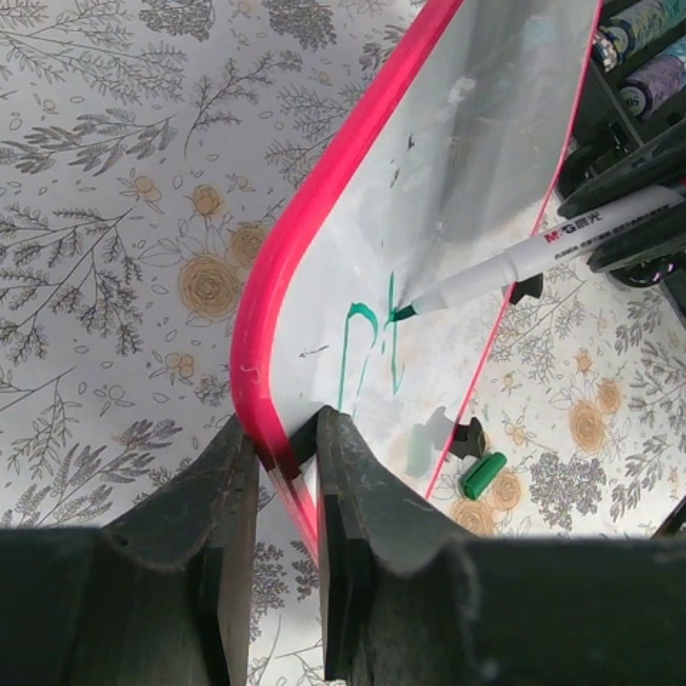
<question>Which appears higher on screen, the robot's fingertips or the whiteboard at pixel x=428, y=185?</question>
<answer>The whiteboard at pixel x=428, y=185.</answer>
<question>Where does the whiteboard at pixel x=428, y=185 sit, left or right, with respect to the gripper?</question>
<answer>Right.</answer>
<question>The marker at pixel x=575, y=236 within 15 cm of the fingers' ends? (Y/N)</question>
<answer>Y.</answer>
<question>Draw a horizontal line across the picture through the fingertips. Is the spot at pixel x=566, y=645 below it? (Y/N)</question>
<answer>Y.</answer>
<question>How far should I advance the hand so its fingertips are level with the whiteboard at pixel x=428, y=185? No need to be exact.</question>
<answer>6 cm.</answer>
